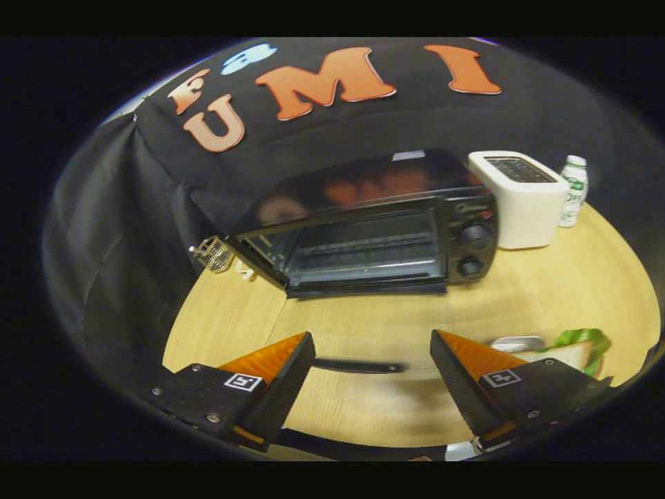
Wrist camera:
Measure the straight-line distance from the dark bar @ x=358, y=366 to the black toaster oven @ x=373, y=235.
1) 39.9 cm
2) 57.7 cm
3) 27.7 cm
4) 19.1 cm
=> 3) 27.7 cm
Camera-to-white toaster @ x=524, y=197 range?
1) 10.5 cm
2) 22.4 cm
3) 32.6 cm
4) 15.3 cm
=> 2) 22.4 cm
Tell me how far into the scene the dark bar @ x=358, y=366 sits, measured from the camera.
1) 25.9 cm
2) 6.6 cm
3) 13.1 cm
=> 1) 25.9 cm
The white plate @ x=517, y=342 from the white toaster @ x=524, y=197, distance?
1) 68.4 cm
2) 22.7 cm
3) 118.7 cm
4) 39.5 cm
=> 2) 22.7 cm
